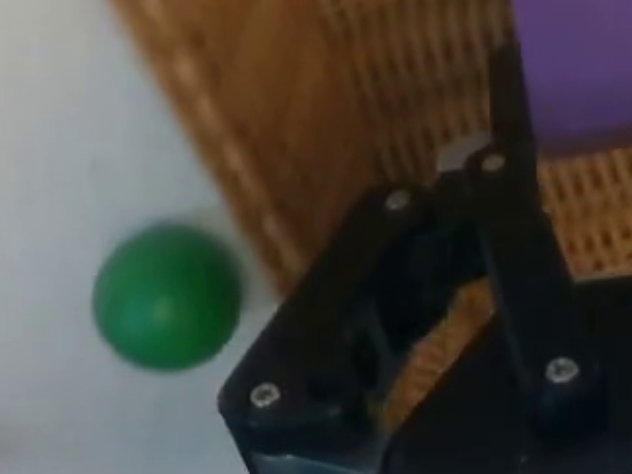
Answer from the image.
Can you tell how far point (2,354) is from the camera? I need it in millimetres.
420
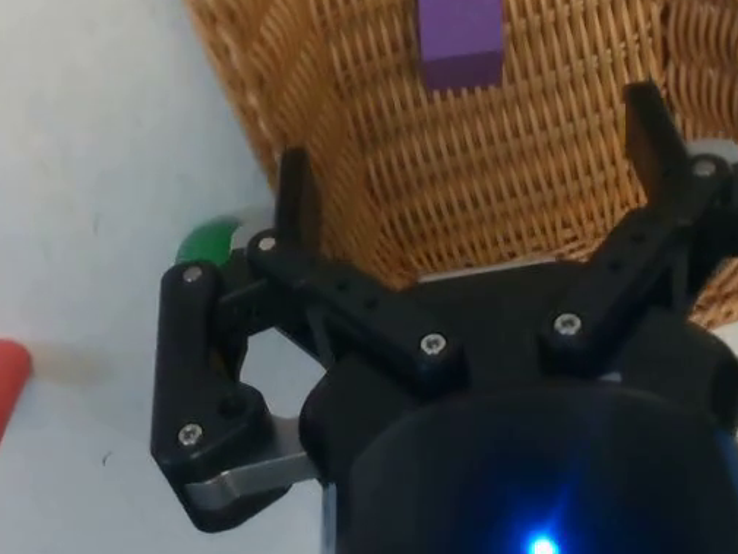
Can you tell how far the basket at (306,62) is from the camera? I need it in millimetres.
339
